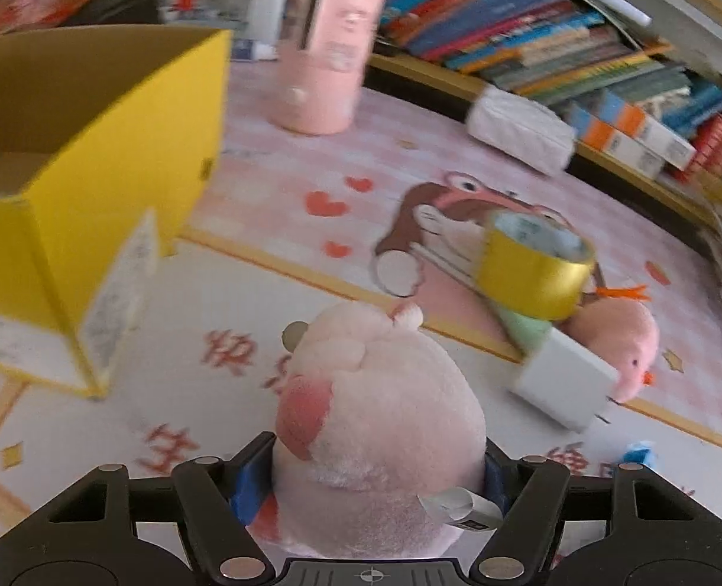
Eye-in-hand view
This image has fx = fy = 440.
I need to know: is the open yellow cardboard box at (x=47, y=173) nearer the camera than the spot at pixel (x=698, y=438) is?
Yes

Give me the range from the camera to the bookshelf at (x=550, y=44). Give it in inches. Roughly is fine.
20 in

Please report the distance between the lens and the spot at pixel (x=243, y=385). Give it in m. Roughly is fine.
0.21 m

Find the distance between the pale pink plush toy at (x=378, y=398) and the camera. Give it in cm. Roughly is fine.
11 cm

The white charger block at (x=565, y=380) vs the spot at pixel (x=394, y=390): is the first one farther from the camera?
Yes

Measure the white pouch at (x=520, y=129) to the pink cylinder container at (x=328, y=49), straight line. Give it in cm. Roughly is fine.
23 cm

